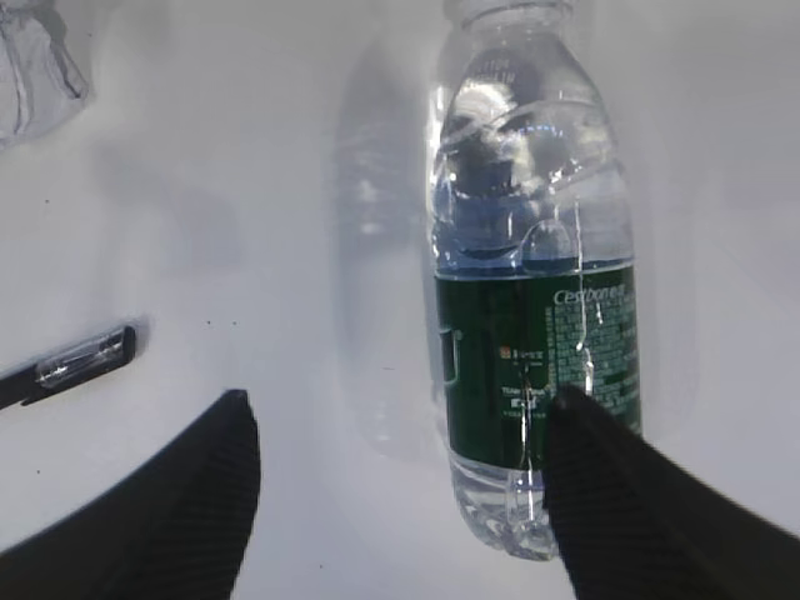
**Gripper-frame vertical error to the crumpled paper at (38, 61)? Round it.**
2 in up

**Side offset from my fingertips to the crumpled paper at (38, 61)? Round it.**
5 in left

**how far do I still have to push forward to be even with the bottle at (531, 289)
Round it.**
approximately 2 in

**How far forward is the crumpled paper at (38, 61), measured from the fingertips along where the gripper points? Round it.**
approximately 5 in

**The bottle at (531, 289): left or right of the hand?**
right

